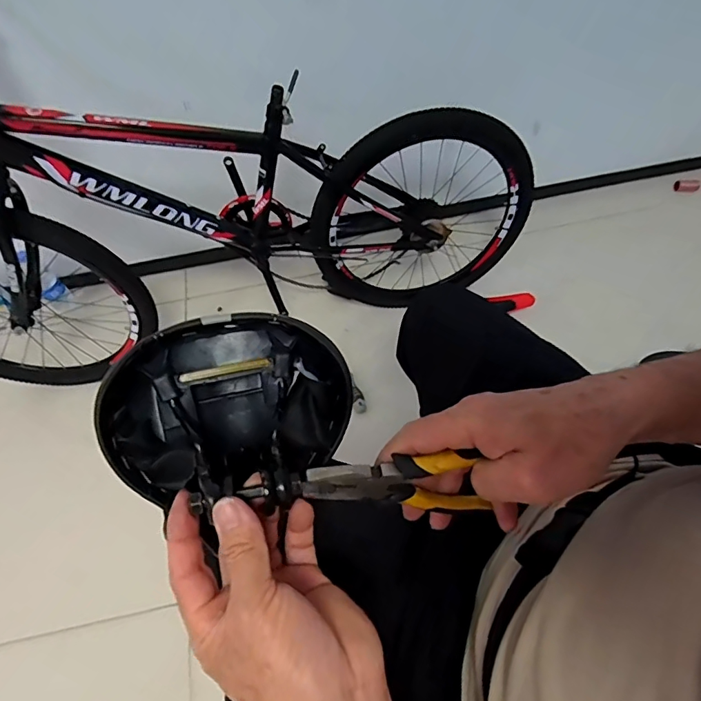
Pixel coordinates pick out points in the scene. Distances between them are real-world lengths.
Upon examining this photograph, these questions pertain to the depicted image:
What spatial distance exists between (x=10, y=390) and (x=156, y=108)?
79.4 cm

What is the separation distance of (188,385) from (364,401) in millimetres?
857

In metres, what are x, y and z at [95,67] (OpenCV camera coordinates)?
(-0.522, -0.579, 0.991)

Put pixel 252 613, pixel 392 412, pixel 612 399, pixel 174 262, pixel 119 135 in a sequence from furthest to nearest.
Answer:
pixel 174 262 > pixel 392 412 > pixel 119 135 > pixel 612 399 > pixel 252 613

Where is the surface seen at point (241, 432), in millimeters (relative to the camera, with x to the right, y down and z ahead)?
(-79, 59, 350)

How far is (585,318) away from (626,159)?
52.0 cm

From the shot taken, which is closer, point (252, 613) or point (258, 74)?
point (252, 613)

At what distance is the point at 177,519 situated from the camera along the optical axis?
0.287 m

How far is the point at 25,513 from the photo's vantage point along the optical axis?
43.15 inches

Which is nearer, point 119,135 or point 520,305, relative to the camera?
point 119,135

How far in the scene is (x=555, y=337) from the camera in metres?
1.376

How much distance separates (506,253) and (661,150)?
53.5cm

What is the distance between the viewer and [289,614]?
0.815ft

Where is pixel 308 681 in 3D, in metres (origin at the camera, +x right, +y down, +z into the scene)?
(-0.021, 0.161, 0.235)

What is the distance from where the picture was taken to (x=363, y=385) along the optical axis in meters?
1.192

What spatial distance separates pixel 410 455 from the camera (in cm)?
31.3

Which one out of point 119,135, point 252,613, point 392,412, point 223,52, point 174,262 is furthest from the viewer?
point 174,262

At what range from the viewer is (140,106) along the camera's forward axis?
42.52 inches

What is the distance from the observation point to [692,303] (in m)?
1.198

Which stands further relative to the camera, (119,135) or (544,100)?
(544,100)

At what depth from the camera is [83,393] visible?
120.6cm

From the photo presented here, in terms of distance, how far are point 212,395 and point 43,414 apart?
1090 millimetres

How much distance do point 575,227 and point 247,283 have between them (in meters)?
0.979
